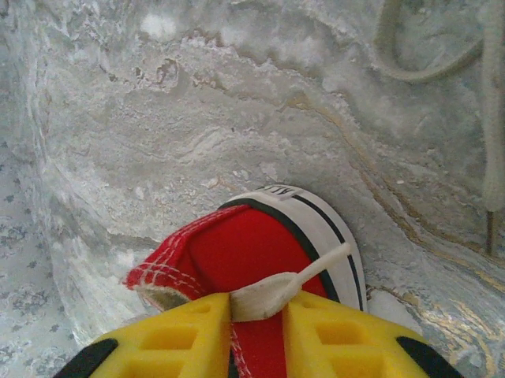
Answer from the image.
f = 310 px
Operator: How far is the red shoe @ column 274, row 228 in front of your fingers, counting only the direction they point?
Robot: 1.7 centimeters
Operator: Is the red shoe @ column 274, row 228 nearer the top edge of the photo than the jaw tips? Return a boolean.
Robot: true
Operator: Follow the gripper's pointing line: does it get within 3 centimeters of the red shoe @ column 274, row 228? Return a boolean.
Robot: true
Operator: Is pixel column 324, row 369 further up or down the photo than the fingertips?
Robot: down
